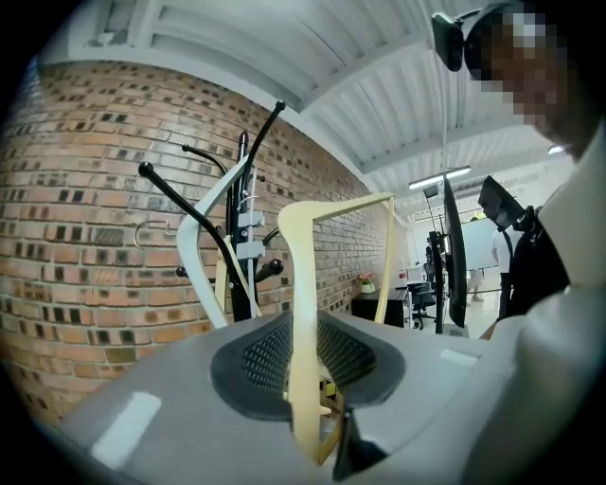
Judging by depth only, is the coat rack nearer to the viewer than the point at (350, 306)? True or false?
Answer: True
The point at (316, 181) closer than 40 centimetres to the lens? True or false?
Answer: False
